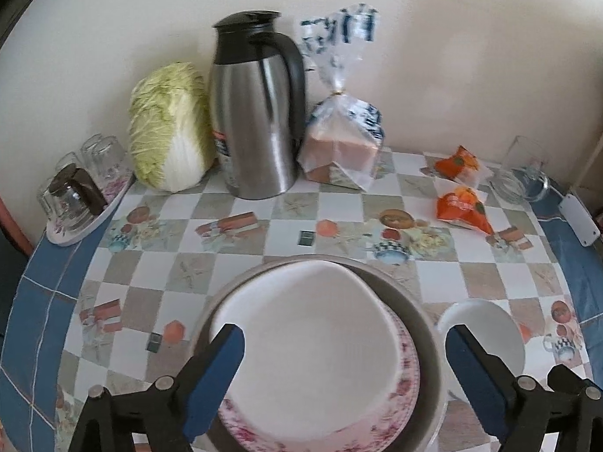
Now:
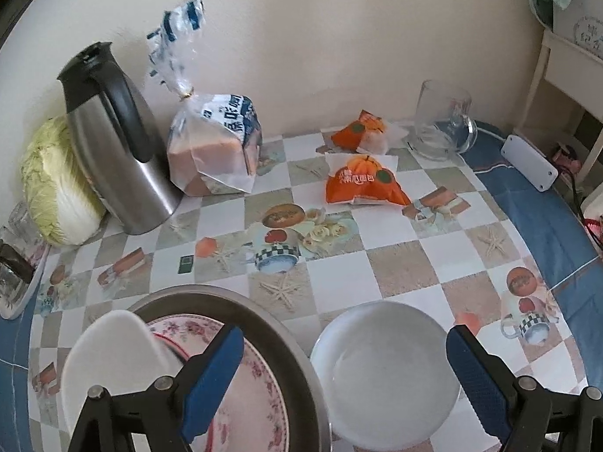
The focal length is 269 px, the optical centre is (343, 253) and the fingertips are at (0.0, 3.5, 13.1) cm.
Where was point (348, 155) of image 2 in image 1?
[453, 183]
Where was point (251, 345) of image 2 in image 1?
[394, 313]
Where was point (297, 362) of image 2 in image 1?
[429, 331]
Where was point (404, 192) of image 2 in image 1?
[489, 223]
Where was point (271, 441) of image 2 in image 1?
[394, 392]
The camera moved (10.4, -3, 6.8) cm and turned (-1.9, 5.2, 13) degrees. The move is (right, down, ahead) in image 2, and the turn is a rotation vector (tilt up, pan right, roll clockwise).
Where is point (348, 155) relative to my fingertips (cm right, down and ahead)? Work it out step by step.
Match in image 1: (453, 183)
Lens distortion: too large to triangulate
Depth by eye ≈ 33.0 cm
Right of the camera ≈ 0.6 cm
Down from the camera ≈ -12.6 cm
From the fingertips = (right, down, depth) - fingertips = (0.6, -12.6, 33.0) - (0.0, 3.5, 13.1) = (0.6, -16.1, 19.9) cm
Between the fingers? no
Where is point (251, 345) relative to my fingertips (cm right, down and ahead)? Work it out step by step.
Match in image 1: (394, 313)
Lens distortion: too large to triangulate
Depth by eye ≈ 18.4 cm
Right of the camera ≈ -6.8 cm
Down from the camera ≈ 6.8 cm
From the fingertips = (right, down, depth) - fingertips = (-6.8, 6.8, 18.4) - (0.0, 3.5, 13.1) = (-6.8, 3.3, 5.3) cm
Between the fingers? no
